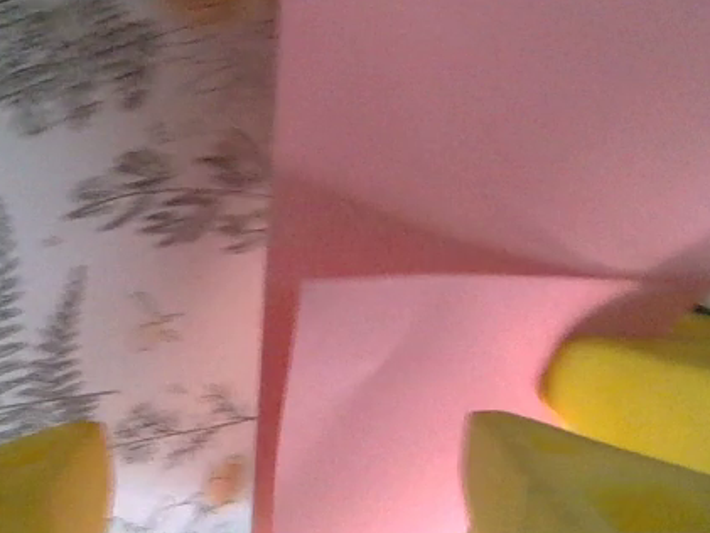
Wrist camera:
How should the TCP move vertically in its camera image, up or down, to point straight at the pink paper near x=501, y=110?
It has to go up to point at the pink paper.
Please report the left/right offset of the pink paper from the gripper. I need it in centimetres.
Something like 4.6 centimetres right.
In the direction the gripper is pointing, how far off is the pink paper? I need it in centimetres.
Close to 6.4 centimetres.
